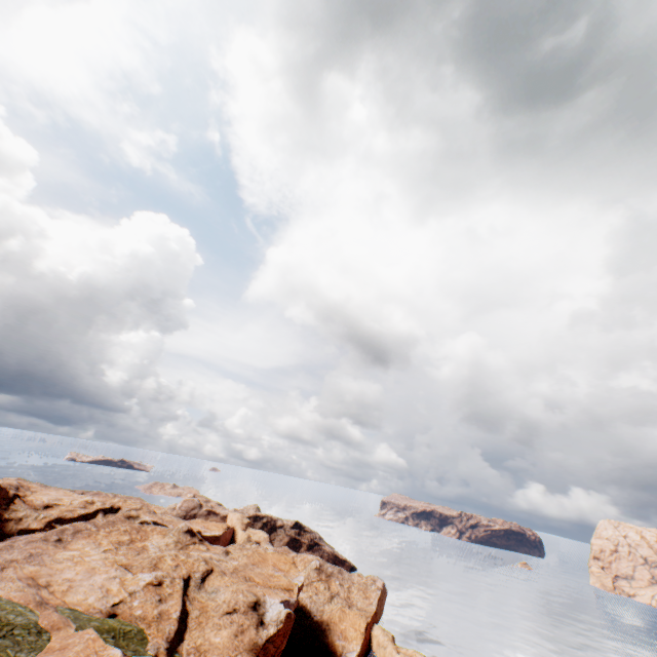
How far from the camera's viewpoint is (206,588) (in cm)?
3878

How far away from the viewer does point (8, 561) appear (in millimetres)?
32375

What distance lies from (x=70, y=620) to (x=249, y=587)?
1757 cm

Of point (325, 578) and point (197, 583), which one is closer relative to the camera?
point (197, 583)

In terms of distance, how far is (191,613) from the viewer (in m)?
34.1

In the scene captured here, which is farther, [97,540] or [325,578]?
[325,578]

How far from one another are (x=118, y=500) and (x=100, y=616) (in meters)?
51.6

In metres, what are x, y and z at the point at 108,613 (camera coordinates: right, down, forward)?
(-20.31, 26.27, 30.30)

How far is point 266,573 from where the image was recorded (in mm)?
47625

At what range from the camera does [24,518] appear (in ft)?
174

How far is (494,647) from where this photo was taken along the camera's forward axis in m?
64.9

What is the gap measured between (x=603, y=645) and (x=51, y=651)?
113863 millimetres

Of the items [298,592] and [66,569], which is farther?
[298,592]

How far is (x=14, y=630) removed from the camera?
72.3 feet

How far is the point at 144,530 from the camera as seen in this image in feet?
183

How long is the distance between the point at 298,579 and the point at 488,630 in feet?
182

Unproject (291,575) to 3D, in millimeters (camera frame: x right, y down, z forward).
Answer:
(-5546, 36545, 48625)

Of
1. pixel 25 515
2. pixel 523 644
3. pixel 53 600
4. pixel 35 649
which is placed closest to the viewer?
pixel 35 649

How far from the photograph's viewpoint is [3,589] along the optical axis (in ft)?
91.8

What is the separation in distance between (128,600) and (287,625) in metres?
16.2

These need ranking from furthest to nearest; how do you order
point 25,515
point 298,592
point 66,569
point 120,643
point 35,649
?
point 25,515, point 298,592, point 66,569, point 120,643, point 35,649

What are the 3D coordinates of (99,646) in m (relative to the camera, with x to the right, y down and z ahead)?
(-14.92, 20.66, 21.36)

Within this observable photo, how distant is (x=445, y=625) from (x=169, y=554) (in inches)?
2512
